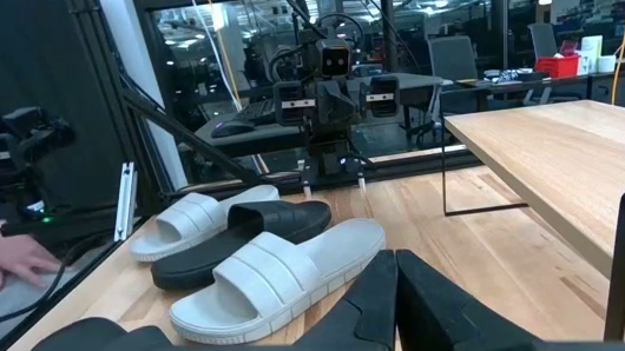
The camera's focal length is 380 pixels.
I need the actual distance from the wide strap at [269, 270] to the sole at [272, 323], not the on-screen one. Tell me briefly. I get 5.0 cm.
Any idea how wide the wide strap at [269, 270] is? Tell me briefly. Around 7.0 cm across.
